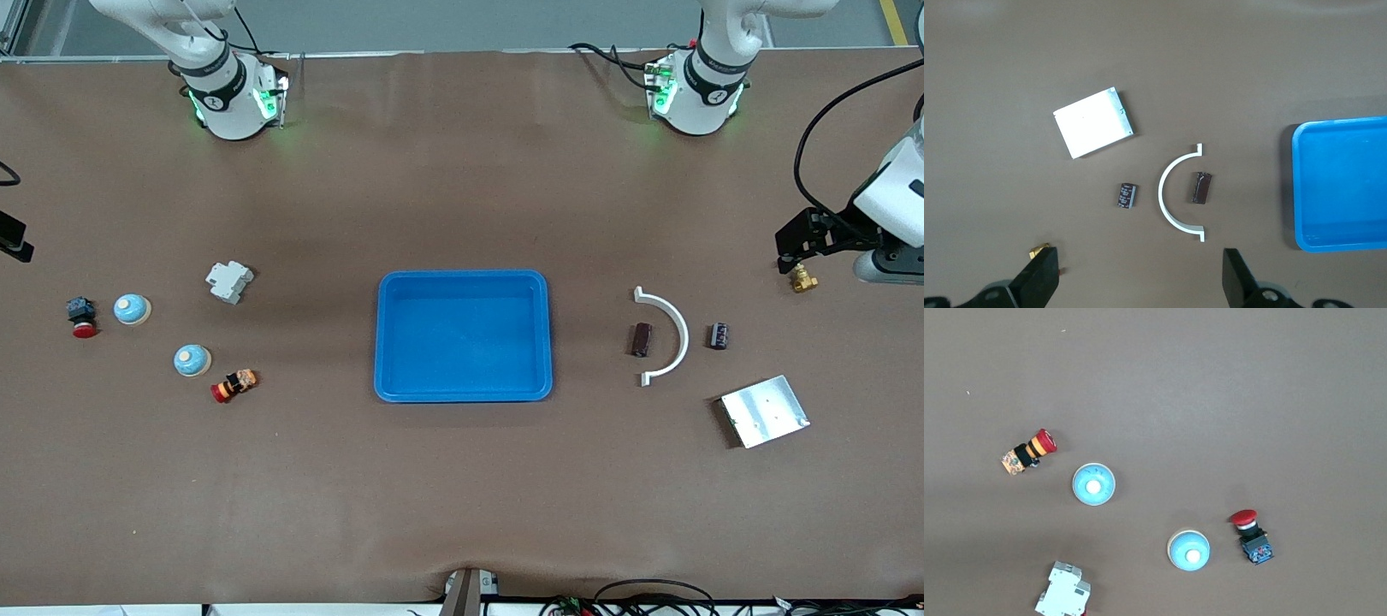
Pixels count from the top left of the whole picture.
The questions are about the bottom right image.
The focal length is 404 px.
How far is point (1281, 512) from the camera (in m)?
0.619
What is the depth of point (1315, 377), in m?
0.594
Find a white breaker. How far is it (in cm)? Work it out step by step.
Pixel: (1065, 592)
Edge pixels: (1048, 586), (1086, 603)
Span in pixels = sqrt((1086 - 1048)^2 + (603 - 586)^2) = 42 px
Actual span: about 6.2 cm
Distance = focal length * actual span / span in pixels = 404 * 6.2 / 42 = 59.6 cm
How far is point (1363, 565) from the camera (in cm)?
63.0
